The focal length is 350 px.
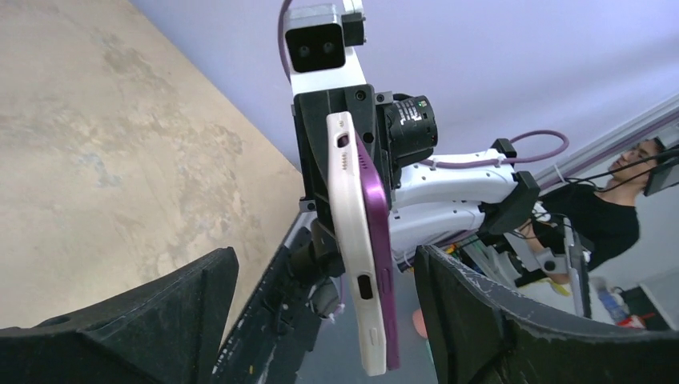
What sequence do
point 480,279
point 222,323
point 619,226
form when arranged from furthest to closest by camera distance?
1. point 619,226
2. point 222,323
3. point 480,279

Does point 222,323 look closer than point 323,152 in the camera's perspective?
Yes

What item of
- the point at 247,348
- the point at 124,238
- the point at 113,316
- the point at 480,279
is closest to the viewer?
the point at 113,316

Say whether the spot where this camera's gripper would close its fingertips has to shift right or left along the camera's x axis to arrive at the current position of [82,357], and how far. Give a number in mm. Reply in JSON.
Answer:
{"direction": "left", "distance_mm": 38}

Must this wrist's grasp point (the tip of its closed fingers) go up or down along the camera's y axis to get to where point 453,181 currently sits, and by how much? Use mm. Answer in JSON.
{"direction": "up", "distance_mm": 43}

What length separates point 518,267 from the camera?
1.35 m

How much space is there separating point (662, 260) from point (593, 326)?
10.694 feet

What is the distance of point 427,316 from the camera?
0.433 ft

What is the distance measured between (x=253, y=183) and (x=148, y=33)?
1.176ft

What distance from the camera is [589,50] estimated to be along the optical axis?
591 millimetres

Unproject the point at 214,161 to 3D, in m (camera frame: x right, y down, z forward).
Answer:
(-0.228, -0.060, 0.605)

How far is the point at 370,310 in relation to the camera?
0.519 ft

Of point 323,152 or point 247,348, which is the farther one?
point 247,348

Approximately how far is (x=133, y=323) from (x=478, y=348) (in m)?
0.08

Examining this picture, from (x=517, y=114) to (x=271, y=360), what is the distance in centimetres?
61.2

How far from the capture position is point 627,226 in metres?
1.30

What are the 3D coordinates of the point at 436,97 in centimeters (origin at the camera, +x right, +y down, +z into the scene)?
(18.2, -19.4, 67.7)

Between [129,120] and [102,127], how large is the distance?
0.05m

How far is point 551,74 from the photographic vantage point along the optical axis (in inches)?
24.41

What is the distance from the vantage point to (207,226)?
1.702 ft

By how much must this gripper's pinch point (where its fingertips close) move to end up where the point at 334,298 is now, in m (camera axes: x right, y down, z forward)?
(-0.010, 0.154, 0.452)

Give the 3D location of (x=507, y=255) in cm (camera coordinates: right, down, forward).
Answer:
(64.7, 24.0, 136.2)

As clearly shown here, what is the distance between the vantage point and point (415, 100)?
34.3 cm

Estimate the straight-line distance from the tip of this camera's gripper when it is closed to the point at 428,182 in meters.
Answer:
0.30

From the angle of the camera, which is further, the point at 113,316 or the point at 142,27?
the point at 142,27

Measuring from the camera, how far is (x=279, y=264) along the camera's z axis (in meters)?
0.58

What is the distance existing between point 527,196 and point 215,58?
0.65m
